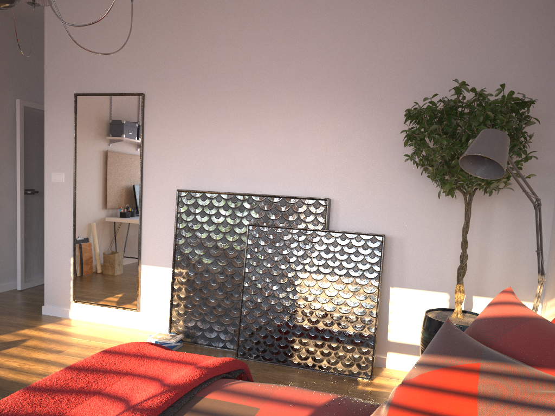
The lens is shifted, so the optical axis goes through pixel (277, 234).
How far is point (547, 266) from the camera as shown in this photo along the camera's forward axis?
321 cm

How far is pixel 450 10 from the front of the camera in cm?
326

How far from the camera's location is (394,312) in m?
3.55

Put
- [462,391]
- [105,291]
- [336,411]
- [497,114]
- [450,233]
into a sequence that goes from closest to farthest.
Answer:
[462,391], [336,411], [497,114], [450,233], [105,291]

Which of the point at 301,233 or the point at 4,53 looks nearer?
the point at 301,233

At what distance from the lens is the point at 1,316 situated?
14.3ft

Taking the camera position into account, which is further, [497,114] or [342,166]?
[342,166]

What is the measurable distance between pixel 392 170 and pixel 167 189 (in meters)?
1.84

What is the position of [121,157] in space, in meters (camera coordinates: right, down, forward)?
(-1.33, -0.66, 4.09)

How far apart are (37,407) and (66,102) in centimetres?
342

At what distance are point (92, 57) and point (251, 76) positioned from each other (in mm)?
1462

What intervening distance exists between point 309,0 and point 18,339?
343 centimetres

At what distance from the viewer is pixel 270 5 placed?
11.9 ft

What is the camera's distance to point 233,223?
12.3ft

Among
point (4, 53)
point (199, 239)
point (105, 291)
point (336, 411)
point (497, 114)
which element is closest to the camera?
point (336, 411)

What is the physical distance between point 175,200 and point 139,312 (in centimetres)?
105

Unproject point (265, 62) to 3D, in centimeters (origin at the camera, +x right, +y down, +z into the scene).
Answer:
(-9, -131, 367)

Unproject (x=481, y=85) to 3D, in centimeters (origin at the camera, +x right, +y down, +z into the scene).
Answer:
(138, -101, 325)

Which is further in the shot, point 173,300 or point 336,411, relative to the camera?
point 173,300

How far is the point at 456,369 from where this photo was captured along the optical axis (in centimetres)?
138

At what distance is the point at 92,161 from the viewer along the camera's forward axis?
165 inches

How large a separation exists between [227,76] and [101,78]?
46.1 inches

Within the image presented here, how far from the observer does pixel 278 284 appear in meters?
3.56
